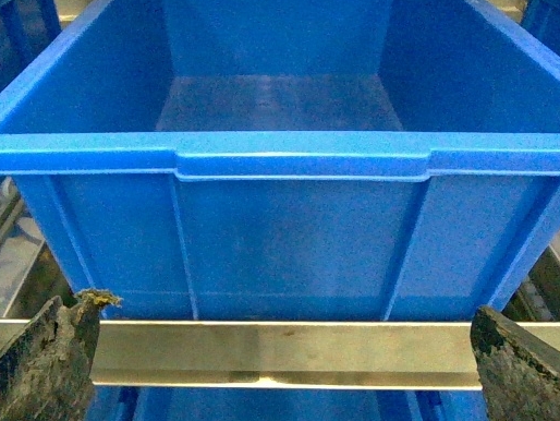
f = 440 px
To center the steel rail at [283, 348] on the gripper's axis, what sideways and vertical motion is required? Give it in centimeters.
Go 1.5 cm to the right and 15.3 cm down.
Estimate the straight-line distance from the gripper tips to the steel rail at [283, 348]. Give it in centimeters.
The gap is 20.3 cm.
